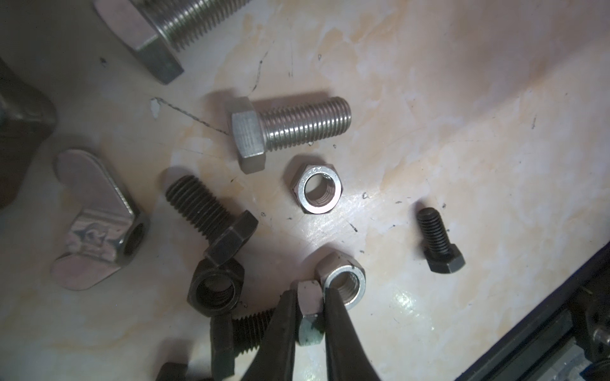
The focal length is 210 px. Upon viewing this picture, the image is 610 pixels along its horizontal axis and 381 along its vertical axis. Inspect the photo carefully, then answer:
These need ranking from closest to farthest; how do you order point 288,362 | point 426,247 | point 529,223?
point 288,362
point 426,247
point 529,223

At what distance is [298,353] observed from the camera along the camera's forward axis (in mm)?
116

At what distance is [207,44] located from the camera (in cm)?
8.3

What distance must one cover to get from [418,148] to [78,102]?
14.9 cm

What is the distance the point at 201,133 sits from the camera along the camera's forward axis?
3.43 inches

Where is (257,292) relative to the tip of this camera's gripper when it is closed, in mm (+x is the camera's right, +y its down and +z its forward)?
(-24, 0, 9)

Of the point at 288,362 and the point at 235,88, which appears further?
the point at 235,88

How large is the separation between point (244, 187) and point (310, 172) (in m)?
0.030

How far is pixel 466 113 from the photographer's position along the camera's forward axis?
123mm

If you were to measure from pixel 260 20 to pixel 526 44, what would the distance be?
0.158 metres

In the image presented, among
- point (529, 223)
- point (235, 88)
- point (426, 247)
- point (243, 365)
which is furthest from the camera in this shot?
point (529, 223)

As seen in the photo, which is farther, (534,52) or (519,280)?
(519,280)

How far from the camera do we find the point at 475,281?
14.6cm

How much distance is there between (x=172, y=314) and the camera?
96 millimetres

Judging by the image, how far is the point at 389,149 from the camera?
112mm

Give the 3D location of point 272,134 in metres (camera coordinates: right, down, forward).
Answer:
(-0.012, -0.017, 0.078)

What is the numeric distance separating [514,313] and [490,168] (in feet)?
0.377

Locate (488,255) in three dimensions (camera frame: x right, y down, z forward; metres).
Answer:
(0.126, 0.046, 0.146)

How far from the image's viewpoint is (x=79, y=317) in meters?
0.086

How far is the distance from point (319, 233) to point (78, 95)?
0.108 metres

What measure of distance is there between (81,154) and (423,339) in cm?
19.6

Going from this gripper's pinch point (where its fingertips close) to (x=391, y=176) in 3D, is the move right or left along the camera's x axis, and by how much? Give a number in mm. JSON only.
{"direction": "right", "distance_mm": 46}

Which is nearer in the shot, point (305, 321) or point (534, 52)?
point (305, 321)

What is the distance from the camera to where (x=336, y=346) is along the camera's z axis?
0.209 ft

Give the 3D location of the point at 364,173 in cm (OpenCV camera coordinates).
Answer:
(3.0, -0.5, 11.1)

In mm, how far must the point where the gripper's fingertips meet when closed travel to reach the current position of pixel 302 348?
40

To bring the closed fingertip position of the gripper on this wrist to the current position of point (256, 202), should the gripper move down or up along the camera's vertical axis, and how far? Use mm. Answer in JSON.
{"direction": "up", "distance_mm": 42}
